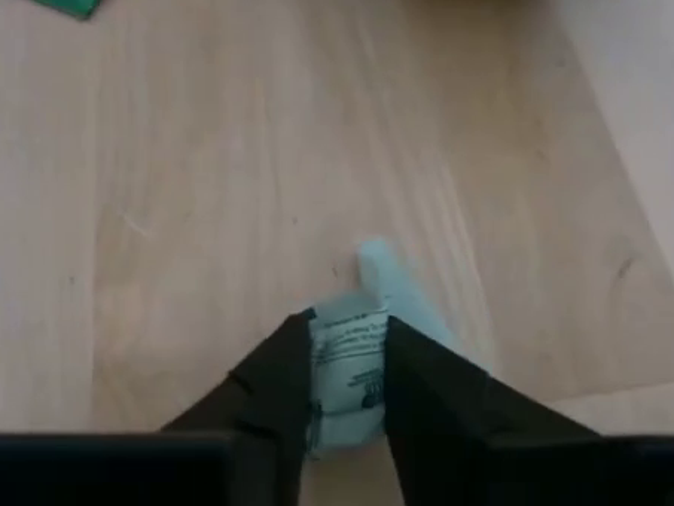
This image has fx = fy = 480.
Question: Please estimate how far the pale packet @ column 351, row 372 lies from the surface at column 259, row 33. (Unit: cm) Return JSON.
Answer: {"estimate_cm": 8.9}

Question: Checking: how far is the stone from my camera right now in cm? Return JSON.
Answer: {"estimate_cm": null}

Question: how far away is the surface at column 307, row 42 from the camera in this shot
(Unit: cm) Return JSON.
Answer: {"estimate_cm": 12.5}

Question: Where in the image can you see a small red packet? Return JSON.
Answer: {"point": null}

Question: Compute the depth of the surface at column 594, row 206 in camera coordinates. (Unit: cm) Return JSON.
Answer: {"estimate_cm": 12.0}

